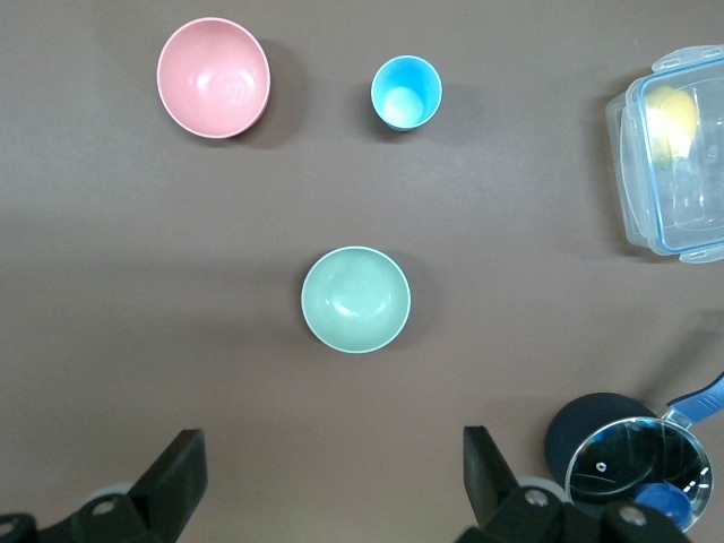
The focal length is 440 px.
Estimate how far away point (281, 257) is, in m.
0.59
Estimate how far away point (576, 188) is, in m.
0.56
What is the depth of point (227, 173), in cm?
57.4
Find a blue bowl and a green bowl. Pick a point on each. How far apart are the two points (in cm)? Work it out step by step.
Blue bowl: pixel (405, 85), depth ≈ 54.4 cm
Green bowl: pixel (355, 291), depth ≈ 58.0 cm
Offset in the image plane ≈ 26.6 cm
Depth offset = 58.0 - 54.4 = 3.6 cm
Total distance = √(offset in the image plane² + depth offset²) = √(26.6² + 3.6²) = 26.8 cm
